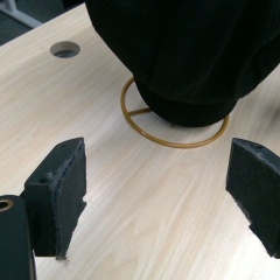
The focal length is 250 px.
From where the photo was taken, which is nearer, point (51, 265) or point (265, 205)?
point (265, 205)

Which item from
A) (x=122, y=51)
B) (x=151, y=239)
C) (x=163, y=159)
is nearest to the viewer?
(x=122, y=51)

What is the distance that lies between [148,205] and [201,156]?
0.10 meters

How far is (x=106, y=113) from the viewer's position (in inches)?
13.94

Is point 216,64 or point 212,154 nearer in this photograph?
point 216,64

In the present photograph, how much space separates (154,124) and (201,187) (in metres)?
0.11

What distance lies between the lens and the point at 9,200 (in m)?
0.07

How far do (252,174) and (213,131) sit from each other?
281mm

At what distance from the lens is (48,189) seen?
67mm

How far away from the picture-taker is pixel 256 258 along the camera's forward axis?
0.26 m

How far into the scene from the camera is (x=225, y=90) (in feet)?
0.76

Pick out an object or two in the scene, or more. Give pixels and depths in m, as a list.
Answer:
- hat (192, 53): 0.192 m

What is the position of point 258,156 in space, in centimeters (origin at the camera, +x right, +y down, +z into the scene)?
(3.9, 0.6, 8.3)

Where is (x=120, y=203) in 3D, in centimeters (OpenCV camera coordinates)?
(-2.1, 7.0, 27.8)

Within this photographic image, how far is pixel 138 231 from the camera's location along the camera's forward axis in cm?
26.2

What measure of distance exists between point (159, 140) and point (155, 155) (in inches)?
0.86

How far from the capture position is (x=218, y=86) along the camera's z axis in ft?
0.75

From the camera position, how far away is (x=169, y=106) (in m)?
0.31
